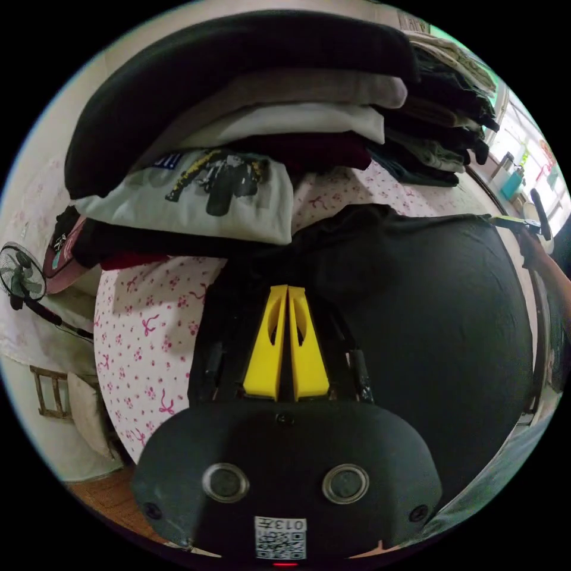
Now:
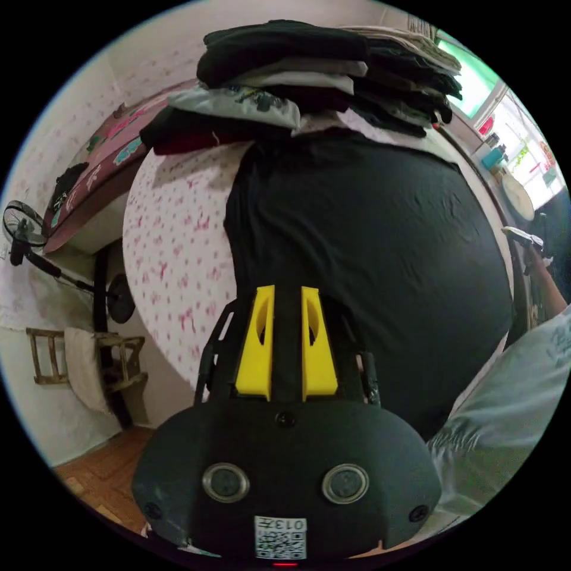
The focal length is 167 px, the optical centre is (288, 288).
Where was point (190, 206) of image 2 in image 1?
[150, 371]
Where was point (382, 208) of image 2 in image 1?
[413, 377]
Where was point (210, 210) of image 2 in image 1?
[173, 389]
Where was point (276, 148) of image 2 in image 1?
[252, 285]
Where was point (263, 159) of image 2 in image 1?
[233, 308]
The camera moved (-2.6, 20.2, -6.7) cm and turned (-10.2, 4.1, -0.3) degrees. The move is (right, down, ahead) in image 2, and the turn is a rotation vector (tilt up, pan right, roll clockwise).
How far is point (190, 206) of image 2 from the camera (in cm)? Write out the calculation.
Same point in image 1: (150, 371)
Lens distortion: too large to triangulate
Estimated depth ≈ 21.7 cm
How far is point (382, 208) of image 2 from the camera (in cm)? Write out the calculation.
Same point in image 1: (413, 377)
Lens distortion: too large to triangulate
Estimated depth ≈ 22.8 cm
